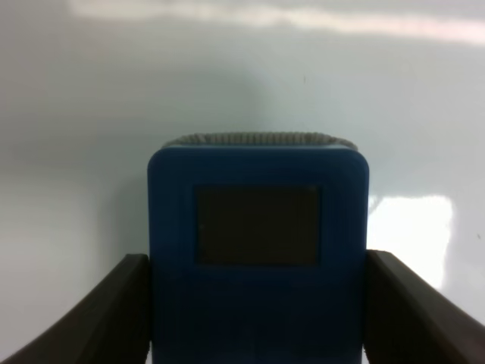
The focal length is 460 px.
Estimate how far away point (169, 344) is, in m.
0.12
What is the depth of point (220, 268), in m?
0.12
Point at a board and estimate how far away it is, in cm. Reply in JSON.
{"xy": [228, 75], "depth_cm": 17.6}
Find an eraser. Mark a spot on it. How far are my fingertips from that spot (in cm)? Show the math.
Where the fingertips would meet: at (253, 297), depth ≈ 12.0 cm
Eraser: at (258, 227), depth ≈ 11.9 cm
Forward = object depth − fingertip depth = 11.9 − 12.0 = -0.1 cm
Right of the fingertips ≈ 0.1 cm
Down from the fingertips ≈ -1.8 cm
Distance = √(forward² + right² + down²) = √((-0.1)² + 0.1² + (-1.8)²) = 1.8 cm
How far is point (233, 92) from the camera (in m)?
0.18
